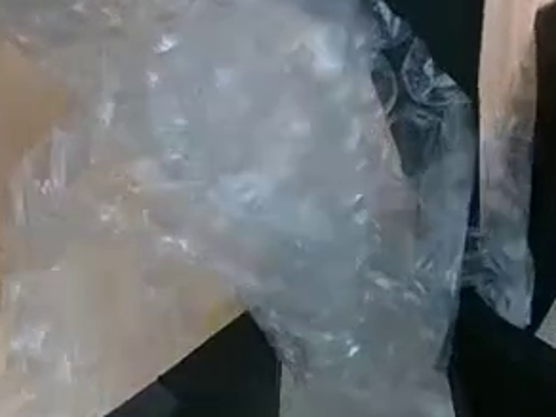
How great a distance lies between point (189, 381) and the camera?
0.073m

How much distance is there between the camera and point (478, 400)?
0.289 feet

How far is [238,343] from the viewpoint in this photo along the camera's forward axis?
85mm

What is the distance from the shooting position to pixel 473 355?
0.089 meters

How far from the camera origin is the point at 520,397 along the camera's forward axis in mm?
75

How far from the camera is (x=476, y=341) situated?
0.089 metres
